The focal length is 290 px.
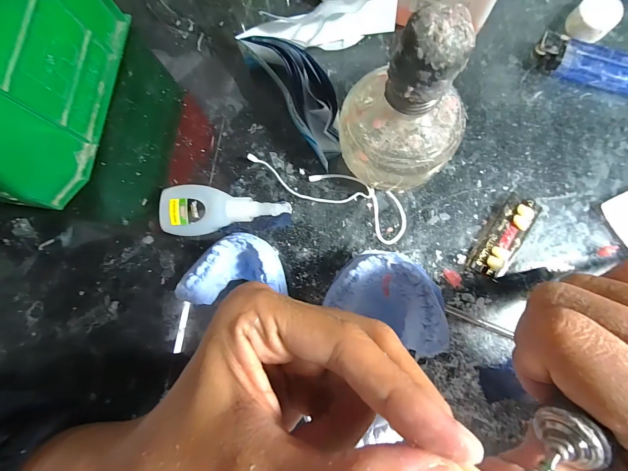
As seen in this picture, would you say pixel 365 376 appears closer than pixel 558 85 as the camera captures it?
Yes

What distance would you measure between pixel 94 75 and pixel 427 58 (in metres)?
0.245

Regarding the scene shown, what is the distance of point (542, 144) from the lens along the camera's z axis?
0.213 meters

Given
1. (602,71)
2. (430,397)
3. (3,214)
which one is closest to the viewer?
(430,397)

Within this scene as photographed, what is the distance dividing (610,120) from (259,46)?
0.260 meters

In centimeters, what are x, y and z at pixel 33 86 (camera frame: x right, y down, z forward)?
(-17.5, -9.3, 18.4)

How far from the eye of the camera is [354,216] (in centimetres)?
21.4

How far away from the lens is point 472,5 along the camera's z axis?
0.198 meters

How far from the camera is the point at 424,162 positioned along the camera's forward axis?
0.173m

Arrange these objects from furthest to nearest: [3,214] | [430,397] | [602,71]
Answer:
[3,214]
[602,71]
[430,397]

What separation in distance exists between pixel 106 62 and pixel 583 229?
377 millimetres

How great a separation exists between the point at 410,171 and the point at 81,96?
242 millimetres

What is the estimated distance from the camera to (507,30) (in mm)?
230

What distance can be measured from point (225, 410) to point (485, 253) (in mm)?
181

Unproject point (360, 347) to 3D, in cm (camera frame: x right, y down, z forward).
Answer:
(1.3, 3.3, 8.6)

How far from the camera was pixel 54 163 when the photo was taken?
204 millimetres

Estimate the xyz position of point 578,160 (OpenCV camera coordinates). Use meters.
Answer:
(0.188, -0.053, 0.210)

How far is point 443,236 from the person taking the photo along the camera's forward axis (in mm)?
207

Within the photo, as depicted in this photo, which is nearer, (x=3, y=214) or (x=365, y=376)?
(x=365, y=376)

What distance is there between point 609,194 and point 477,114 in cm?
10.5

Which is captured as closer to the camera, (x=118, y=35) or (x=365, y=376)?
(x=365, y=376)

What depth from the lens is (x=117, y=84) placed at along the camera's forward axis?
0.240 m

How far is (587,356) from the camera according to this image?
0.079 metres
